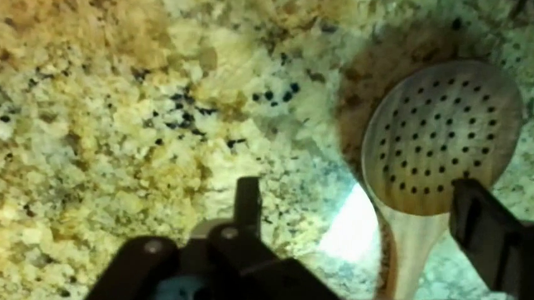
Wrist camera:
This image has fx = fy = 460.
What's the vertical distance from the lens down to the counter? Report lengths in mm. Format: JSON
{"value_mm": 210}
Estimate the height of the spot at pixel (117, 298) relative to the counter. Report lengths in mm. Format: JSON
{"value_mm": 129}
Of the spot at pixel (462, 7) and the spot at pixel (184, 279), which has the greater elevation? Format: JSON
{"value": "spot at pixel (184, 279)"}
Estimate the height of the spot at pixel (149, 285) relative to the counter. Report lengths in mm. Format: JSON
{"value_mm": 123}
